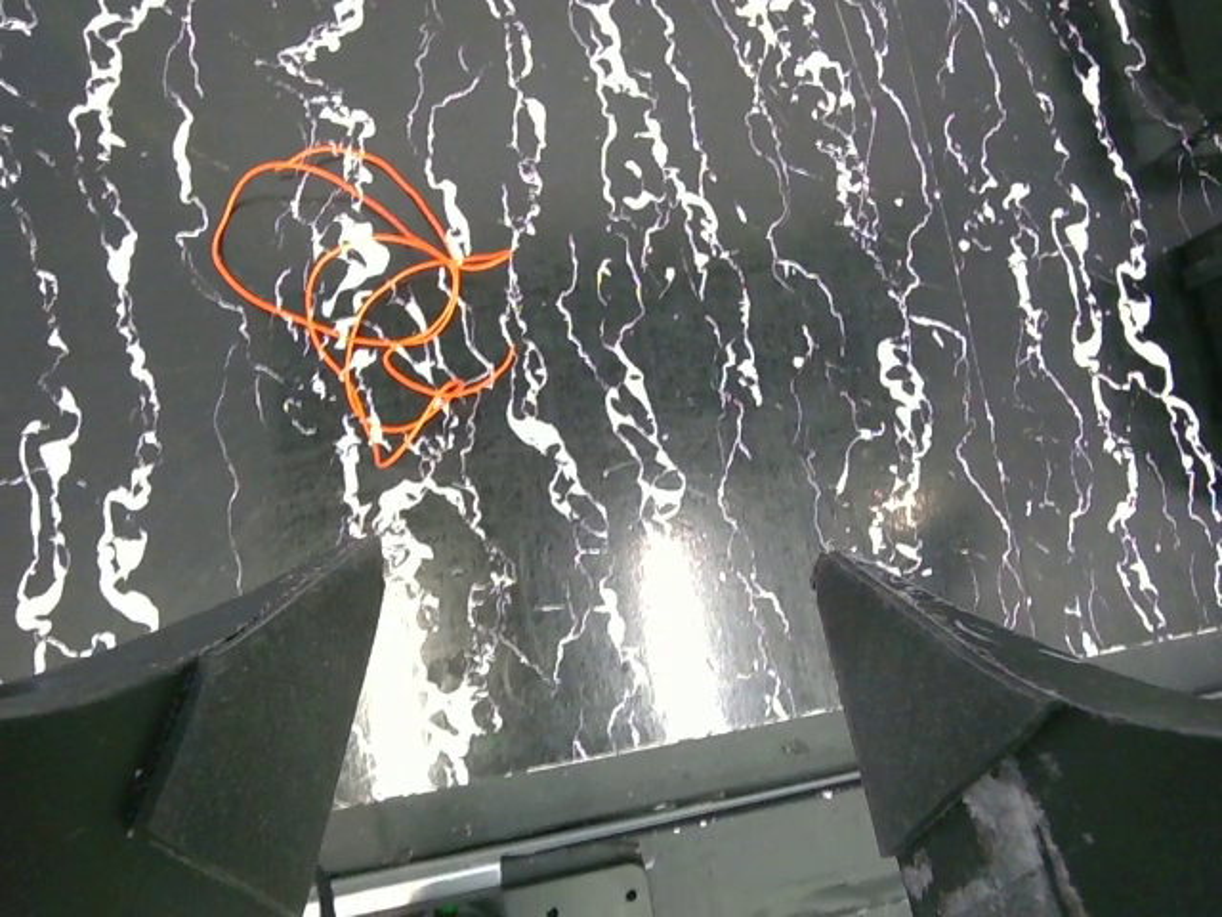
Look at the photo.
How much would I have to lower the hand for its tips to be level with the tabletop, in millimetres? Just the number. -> 255
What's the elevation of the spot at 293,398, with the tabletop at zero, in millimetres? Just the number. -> 0
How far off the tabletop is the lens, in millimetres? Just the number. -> 405
